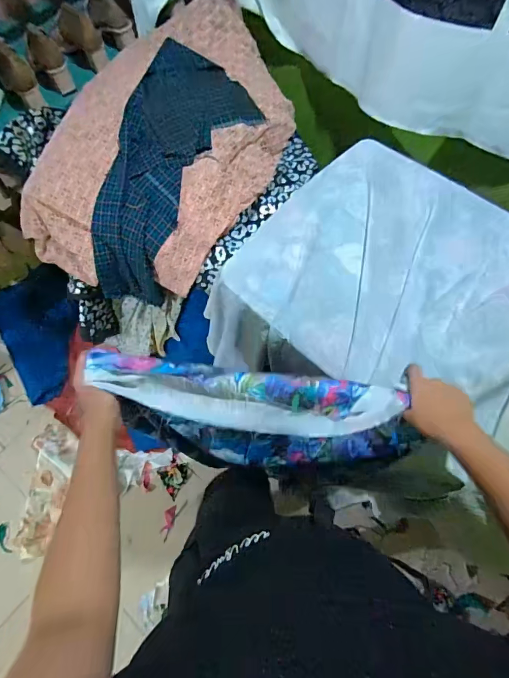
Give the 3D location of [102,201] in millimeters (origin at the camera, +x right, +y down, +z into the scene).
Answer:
(-331, -301, 857)

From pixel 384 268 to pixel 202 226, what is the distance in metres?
0.387

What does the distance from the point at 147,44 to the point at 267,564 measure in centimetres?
129.3

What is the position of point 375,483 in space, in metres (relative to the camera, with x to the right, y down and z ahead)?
(0.373, 0.445, 1.207)

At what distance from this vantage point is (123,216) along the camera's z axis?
33.45 inches

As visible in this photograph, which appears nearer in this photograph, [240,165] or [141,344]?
[240,165]

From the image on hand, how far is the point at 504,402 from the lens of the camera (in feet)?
1.984

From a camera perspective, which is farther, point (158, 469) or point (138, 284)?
point (158, 469)

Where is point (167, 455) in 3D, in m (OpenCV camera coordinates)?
(-0.282, 0.378, 1.267)

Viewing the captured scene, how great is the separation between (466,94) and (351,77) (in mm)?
295

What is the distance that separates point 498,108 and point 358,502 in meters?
1.108

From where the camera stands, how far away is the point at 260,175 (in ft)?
3.048

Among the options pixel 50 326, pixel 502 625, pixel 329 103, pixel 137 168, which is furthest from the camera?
pixel 50 326

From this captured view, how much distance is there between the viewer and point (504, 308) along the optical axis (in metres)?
0.667

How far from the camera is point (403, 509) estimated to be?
46.70 inches

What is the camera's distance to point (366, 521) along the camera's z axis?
1192 millimetres

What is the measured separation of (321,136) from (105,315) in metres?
0.922

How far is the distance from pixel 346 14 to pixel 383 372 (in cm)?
90.9

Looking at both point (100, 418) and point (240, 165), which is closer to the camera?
point (100, 418)

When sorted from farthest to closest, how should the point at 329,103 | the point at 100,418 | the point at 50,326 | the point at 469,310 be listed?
the point at 50,326 → the point at 329,103 → the point at 469,310 → the point at 100,418

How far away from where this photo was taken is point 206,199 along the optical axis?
83.6cm

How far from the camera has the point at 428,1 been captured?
2.597 ft

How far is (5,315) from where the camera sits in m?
1.495
